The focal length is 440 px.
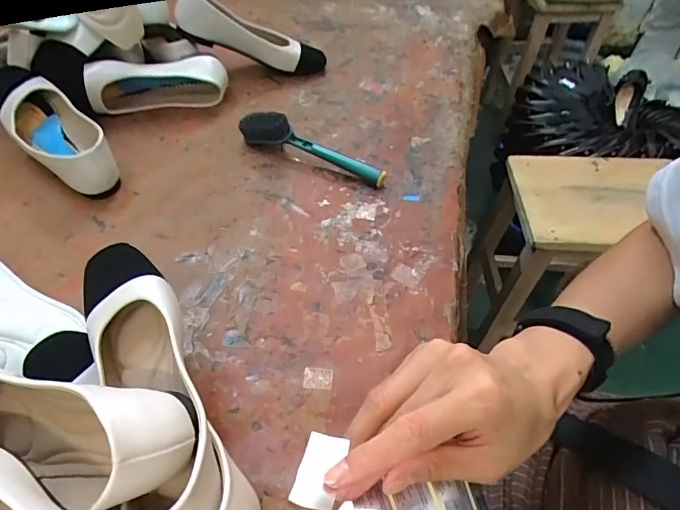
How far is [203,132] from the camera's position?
2.124 feet

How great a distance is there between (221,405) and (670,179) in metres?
0.398

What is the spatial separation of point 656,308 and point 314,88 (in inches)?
22.07

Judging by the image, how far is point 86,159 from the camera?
0.514 metres

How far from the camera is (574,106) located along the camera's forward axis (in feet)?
3.787

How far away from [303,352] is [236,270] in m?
0.126

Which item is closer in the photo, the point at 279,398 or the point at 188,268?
the point at 279,398

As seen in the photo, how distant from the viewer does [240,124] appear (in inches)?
24.48

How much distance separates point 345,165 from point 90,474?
17.32 inches

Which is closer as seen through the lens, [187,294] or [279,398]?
[279,398]

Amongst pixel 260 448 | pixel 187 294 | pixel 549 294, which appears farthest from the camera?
pixel 549 294

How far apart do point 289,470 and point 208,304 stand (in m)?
0.189

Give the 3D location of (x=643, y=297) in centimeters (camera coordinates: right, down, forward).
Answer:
(22.7, 3.3, 34.5)

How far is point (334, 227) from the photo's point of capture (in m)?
0.524

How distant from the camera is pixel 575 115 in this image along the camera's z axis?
3.774ft

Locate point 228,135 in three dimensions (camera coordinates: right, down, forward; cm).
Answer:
(-16.5, -17.3, 64.1)

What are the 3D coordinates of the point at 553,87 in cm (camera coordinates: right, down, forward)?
(57.0, -44.7, 125.5)

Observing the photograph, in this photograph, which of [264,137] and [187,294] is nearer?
[187,294]

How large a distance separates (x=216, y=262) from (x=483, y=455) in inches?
13.69

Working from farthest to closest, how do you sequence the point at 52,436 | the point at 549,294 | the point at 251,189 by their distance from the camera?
the point at 549,294
the point at 251,189
the point at 52,436

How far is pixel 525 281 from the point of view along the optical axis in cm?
86.8

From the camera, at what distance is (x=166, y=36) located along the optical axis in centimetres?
74.1

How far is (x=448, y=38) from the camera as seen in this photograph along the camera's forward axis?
2.674 ft
